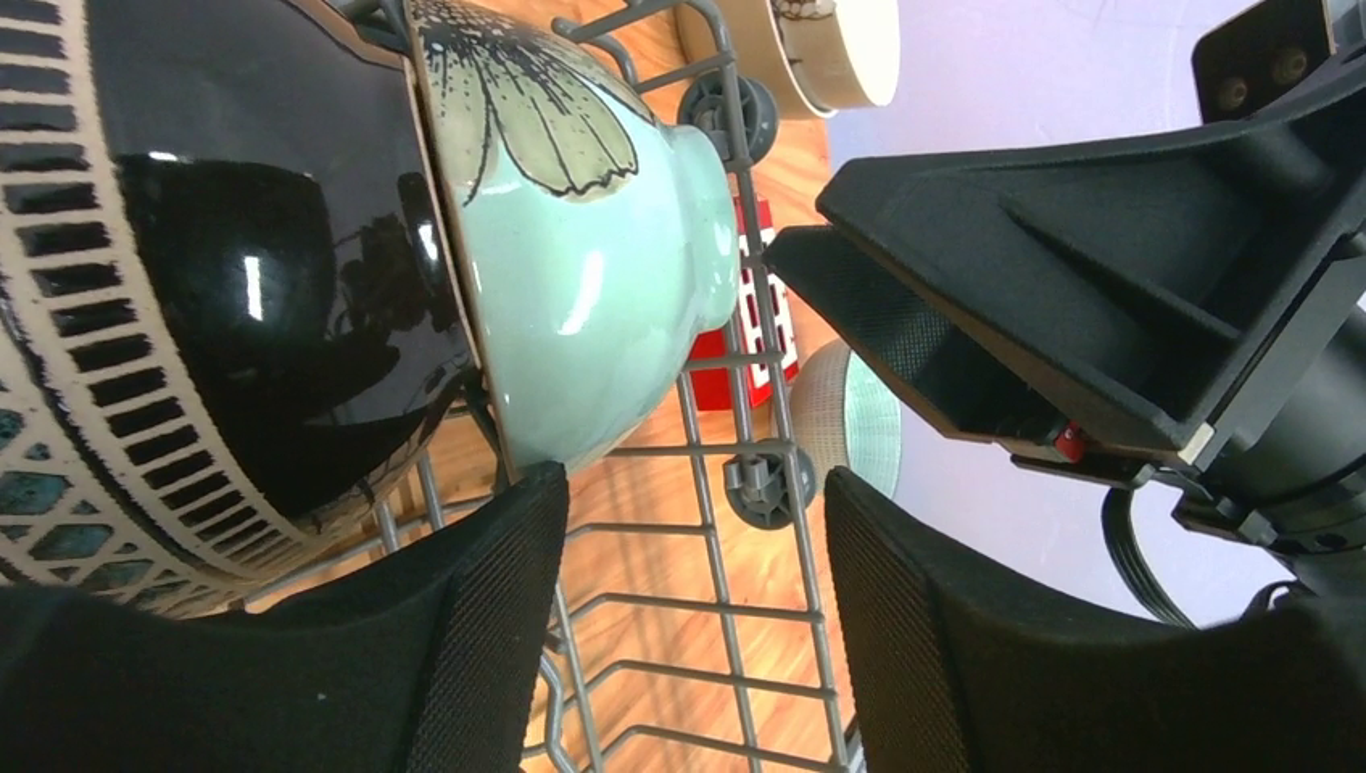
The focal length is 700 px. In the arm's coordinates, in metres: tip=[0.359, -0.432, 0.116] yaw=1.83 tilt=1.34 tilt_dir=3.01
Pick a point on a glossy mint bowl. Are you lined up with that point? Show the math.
Glossy mint bowl: pixel (585, 186)
Spot straight below the gripper: (393, 496)
Error right in the image ~ -0.041 m (as if seen from straight overhead; perspective puts the point's pixel right of the landing spot)
Error up in the image ~ 0.048 m
Image right, in the arm's axes = (cos(yaw), sin(yaw)) = (cos(1.83), sin(1.83)) = (-0.256, 0.967)
Image up, in the arm's axes = (-sin(yaw), cos(yaw)) = (-0.967, -0.256)
Move = error right * image right + error up * image up = -0.041 * (-0.256, 0.967) + 0.048 * (-0.967, -0.256) = (-0.036, -0.052) m
Goal = tip + move = (0.359, -0.432) + (-0.036, -0.052) = (0.323, -0.484) m
Distance to move = sqrt((-0.036)**2 + (-0.052)**2) = 0.063 m
Lined up (within 0.02 m)? 0.063 >= 0.02, so no
